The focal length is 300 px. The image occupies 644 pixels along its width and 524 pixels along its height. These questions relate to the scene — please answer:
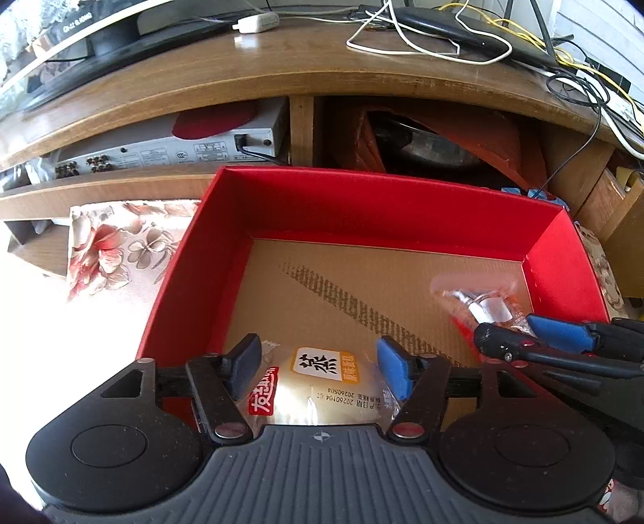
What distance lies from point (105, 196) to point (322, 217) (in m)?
0.235

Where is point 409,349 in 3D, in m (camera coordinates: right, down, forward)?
(0.061, 0.053, 0.197)

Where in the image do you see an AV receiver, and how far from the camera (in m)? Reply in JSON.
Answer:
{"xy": [169, 149], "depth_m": 0.258}

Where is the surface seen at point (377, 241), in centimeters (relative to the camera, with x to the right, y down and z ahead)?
(4.6, -2.5, 24.4)

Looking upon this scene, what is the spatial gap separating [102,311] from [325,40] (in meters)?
0.333

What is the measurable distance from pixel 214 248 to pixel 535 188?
15.45 inches

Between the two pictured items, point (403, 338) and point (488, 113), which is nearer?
point (403, 338)

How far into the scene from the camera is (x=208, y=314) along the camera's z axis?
0.619 feet

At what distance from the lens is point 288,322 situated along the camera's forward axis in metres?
0.210

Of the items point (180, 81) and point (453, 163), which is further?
point (453, 163)

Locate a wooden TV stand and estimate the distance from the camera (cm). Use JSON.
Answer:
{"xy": [282, 69], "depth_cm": 18.0}

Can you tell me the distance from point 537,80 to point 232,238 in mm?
374

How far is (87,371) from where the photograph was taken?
178 mm

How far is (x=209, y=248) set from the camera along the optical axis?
0.190 meters

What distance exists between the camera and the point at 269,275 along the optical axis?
0.760ft

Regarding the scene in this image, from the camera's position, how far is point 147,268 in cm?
23.7

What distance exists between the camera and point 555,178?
1.205 ft

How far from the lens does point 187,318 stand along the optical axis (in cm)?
16.5

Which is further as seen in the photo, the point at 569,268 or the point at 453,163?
the point at 453,163
